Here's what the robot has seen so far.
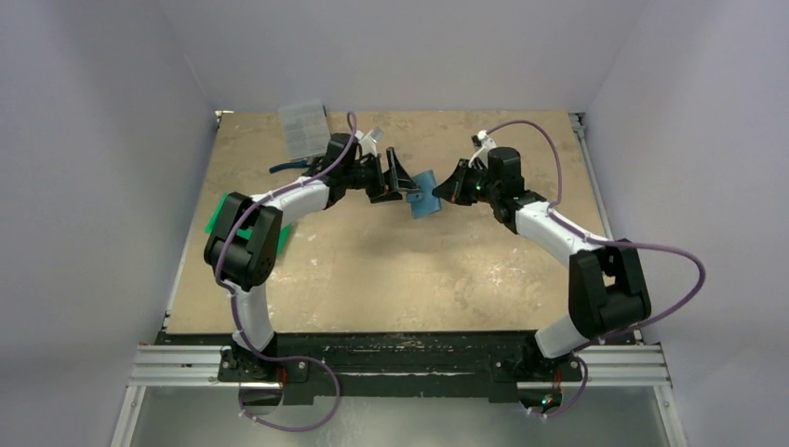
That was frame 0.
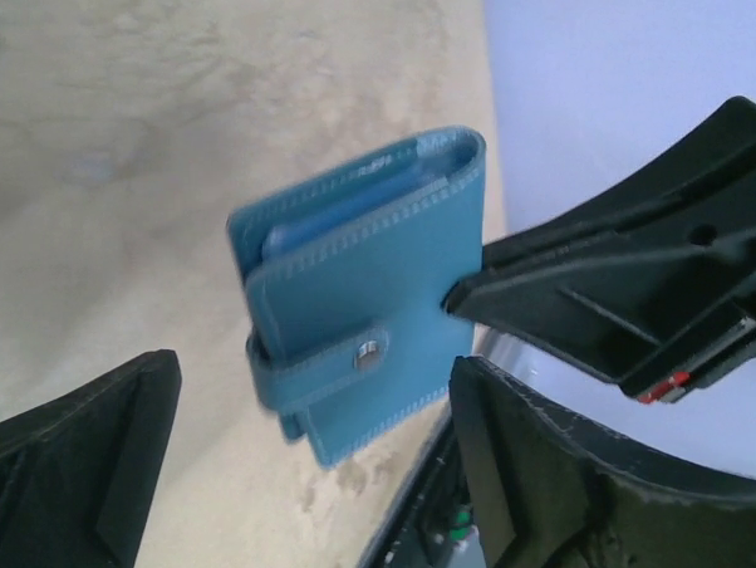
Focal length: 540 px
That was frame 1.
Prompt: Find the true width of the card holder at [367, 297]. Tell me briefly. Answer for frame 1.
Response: 7.9 cm wide.

